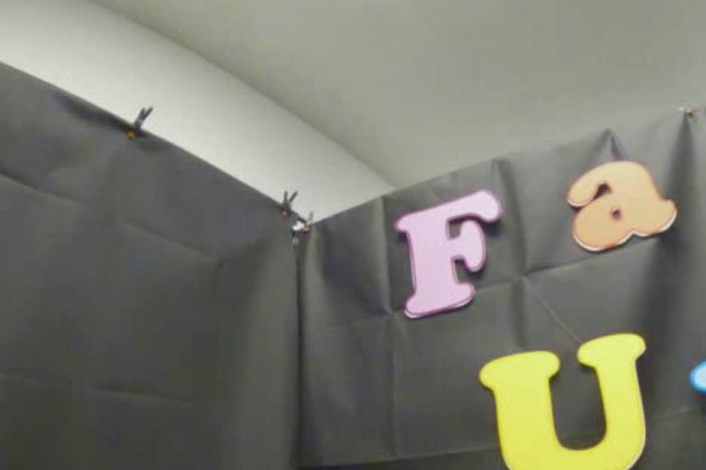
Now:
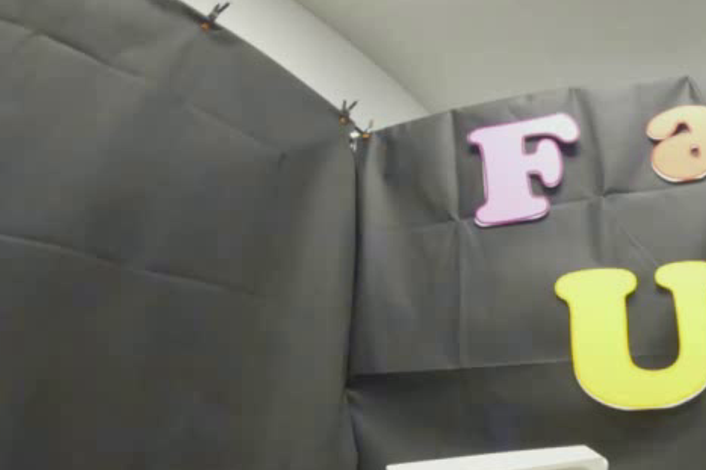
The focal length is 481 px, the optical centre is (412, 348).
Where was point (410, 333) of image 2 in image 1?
[350, 427]
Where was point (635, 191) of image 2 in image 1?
[558, 265]
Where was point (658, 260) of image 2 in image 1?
[581, 337]
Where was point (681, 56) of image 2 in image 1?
[626, 98]
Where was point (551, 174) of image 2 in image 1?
[474, 257]
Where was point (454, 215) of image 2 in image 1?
[386, 307]
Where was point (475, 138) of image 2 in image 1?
[403, 225]
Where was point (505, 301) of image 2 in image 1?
[435, 392]
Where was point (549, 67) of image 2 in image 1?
[495, 129]
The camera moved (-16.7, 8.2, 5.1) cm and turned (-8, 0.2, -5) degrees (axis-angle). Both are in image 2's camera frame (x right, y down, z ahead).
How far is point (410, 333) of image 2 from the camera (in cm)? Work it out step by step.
Same point in image 1: (350, 427)
Lens distortion: too large to triangulate
Depth ≈ 119.2 cm
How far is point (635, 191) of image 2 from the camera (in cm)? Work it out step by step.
Same point in image 1: (558, 265)
Lens distortion: too large to triangulate
Depth ≈ 100.2 cm
